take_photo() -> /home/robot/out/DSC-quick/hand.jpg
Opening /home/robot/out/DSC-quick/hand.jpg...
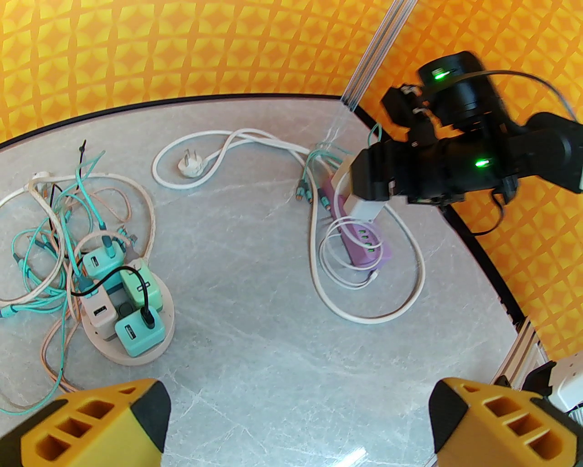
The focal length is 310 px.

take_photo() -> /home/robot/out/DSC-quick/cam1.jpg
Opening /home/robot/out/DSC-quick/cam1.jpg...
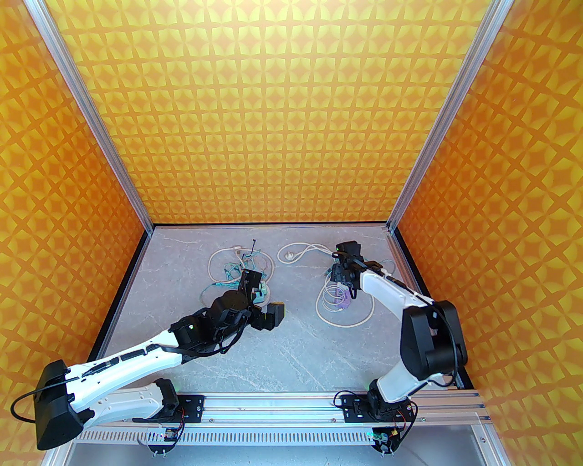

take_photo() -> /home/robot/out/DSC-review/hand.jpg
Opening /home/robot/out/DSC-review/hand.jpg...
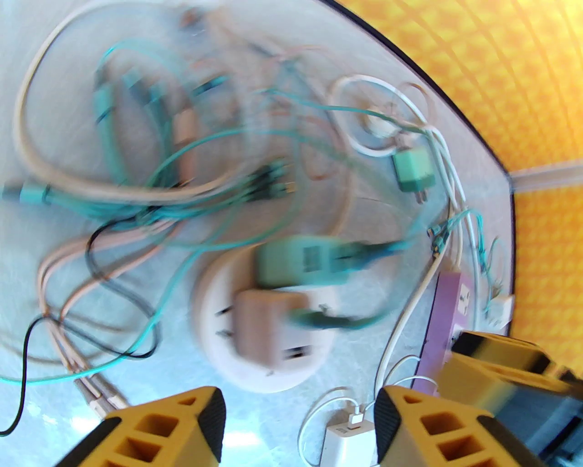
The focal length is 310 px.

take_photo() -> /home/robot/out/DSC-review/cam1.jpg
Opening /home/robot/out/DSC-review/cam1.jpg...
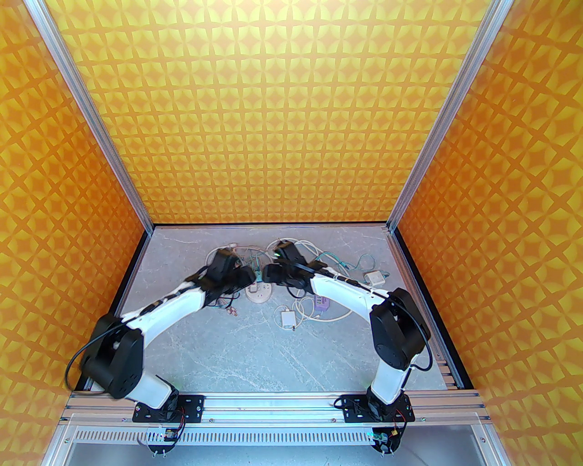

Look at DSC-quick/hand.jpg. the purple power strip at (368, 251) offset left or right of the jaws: 125 mm right.
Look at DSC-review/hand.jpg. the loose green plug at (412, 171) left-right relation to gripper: Right.
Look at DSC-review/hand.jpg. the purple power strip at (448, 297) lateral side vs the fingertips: Right.
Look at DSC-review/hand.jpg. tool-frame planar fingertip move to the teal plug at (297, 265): 11 mm right / 6 mm up.
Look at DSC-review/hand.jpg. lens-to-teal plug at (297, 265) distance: 149 mm.
